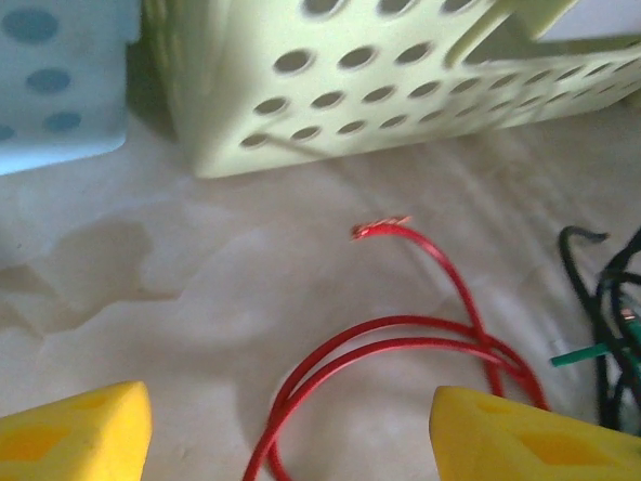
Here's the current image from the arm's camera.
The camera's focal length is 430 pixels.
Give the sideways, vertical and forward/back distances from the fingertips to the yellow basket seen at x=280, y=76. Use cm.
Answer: 0.2 left / 6.6 up / 2.3 forward
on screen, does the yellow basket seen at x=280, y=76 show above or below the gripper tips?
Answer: above
